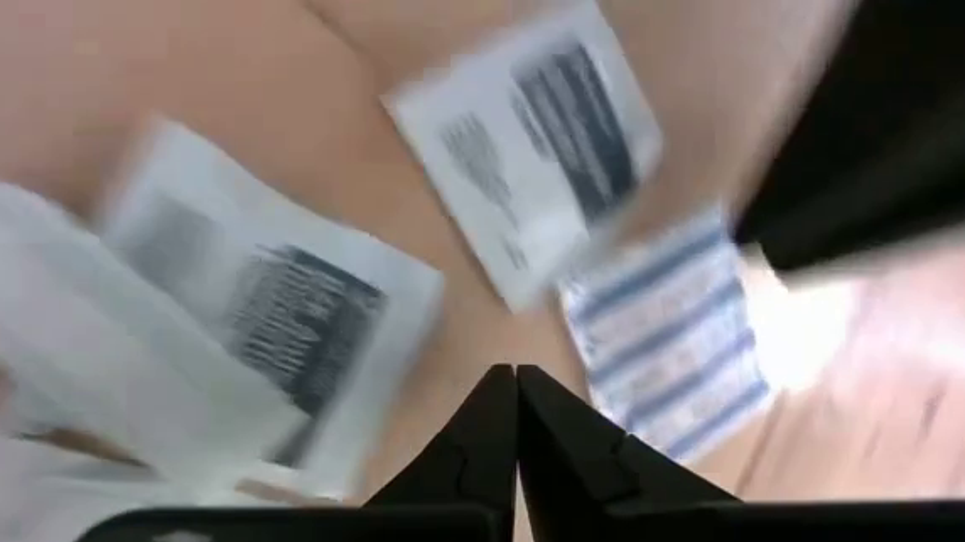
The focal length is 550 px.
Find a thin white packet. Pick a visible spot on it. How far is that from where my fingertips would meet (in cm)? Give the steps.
Where the fingertips would meet: pixel (529, 395), depth ≈ 10.9 cm
Thin white packet: pixel (528, 125), depth ≈ 11.6 cm
Ahead = object depth - fingertip depth = 11.6 - 10.9 = 0.7 cm
Right of the fingertips ≈ 0.1 cm
Down from the fingertips ≈ -5.5 cm
Total distance = √(ahead² + right² + down²) = √(0.7² + 0.1² + (-5.5)²) = 5.5 cm
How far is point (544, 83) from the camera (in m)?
0.12
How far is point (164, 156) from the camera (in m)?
0.09
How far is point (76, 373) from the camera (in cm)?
8.2
